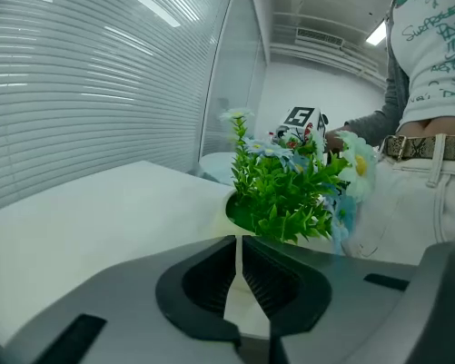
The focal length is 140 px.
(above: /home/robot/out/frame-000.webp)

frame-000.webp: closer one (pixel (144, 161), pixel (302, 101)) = pixel (144, 161)
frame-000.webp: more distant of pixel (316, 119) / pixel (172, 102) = pixel (172, 102)
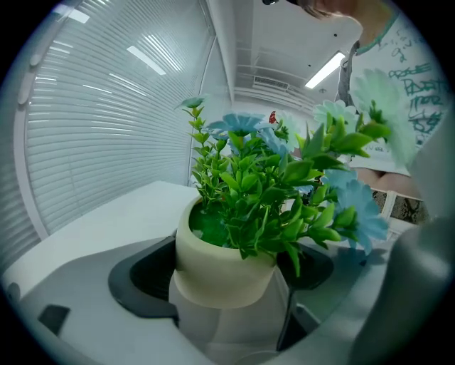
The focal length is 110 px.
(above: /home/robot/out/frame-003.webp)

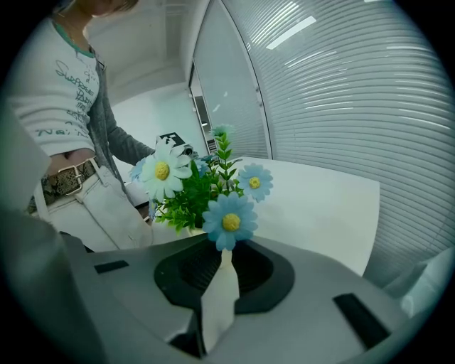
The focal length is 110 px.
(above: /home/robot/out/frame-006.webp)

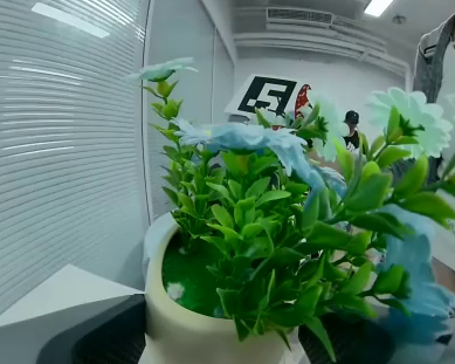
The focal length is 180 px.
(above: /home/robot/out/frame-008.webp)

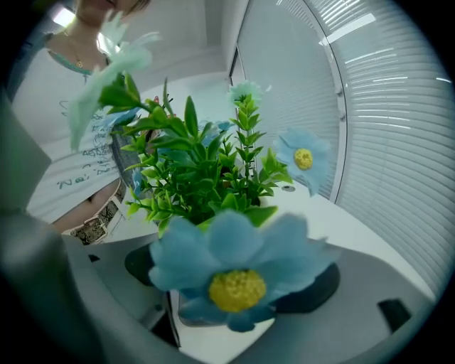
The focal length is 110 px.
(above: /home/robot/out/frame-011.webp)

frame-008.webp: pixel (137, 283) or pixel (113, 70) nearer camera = pixel (113, 70)
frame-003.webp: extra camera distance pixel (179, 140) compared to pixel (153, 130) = 0.289m
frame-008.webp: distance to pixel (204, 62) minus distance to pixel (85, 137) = 0.943m
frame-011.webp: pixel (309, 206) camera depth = 0.340m
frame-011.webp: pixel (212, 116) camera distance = 1.975m
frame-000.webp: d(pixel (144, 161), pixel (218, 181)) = 0.285m
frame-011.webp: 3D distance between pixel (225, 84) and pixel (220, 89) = 0.149m
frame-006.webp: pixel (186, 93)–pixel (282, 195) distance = 2.812m
